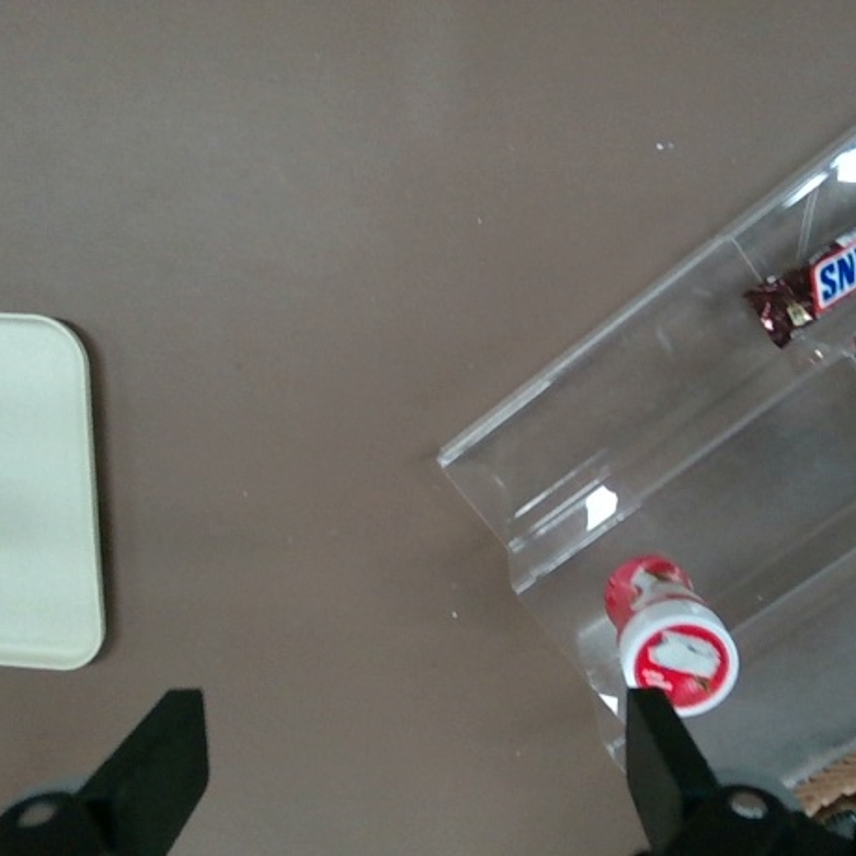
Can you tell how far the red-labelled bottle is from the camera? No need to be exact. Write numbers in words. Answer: thirty-four centimetres
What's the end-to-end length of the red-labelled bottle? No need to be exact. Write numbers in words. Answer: nine centimetres
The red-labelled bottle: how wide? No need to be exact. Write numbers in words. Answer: five centimetres
